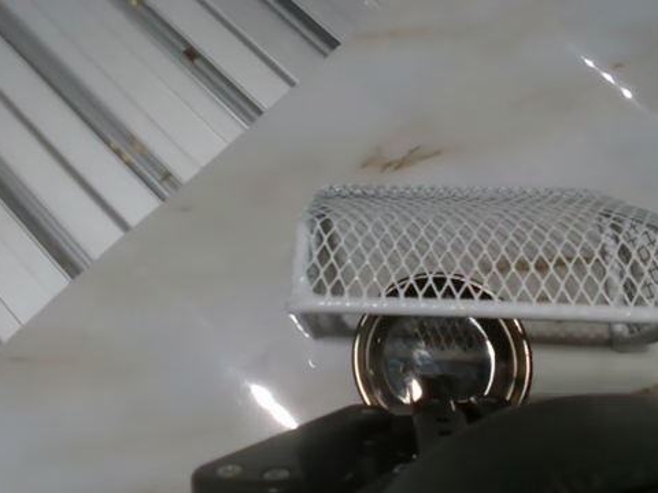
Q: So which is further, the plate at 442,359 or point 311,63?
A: point 311,63
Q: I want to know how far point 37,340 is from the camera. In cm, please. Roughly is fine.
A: 23 cm
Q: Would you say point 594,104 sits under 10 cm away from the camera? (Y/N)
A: N
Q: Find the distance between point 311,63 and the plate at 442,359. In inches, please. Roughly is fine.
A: 5 in
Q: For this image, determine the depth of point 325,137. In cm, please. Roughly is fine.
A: 25 cm
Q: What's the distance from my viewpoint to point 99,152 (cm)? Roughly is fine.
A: 25 cm
